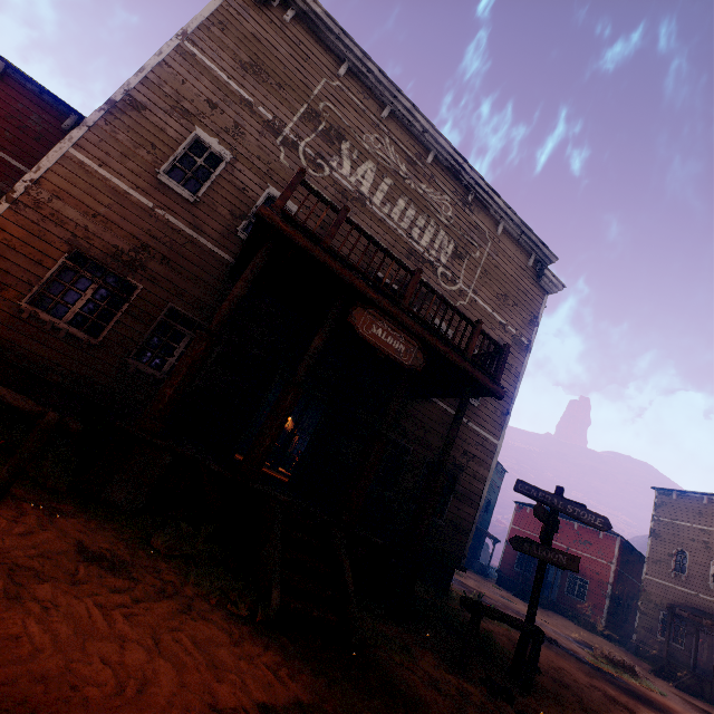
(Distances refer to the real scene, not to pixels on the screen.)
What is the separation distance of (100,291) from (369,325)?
11543 mm

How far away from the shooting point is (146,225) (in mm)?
7852

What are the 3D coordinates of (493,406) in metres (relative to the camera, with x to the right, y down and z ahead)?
(4.69, 1.70, 12.25)

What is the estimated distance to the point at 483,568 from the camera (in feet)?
113

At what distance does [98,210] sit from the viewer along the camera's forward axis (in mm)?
7457

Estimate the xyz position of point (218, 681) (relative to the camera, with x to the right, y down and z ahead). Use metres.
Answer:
(-0.97, 2.27, 2.50)

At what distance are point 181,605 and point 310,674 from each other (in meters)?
1.31

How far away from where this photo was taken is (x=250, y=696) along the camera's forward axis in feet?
8.28

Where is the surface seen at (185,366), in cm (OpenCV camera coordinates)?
(-259, 14, 540)

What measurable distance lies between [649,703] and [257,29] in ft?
71.2

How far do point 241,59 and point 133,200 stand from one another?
4961 mm

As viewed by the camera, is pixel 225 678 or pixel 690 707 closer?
pixel 225 678

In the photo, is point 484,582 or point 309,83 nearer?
point 309,83

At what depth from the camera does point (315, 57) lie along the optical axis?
10367 mm

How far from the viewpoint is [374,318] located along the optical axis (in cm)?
649

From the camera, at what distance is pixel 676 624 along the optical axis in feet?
70.9

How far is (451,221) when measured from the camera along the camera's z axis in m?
12.2

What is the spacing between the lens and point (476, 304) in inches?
487

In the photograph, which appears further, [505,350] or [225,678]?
[505,350]

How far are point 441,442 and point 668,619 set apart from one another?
22059 millimetres

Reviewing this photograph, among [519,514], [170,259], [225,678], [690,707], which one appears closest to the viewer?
[225,678]

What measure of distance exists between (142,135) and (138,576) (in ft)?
29.0

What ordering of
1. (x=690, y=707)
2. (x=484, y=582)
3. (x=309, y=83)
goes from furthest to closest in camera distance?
(x=484, y=582), (x=690, y=707), (x=309, y=83)
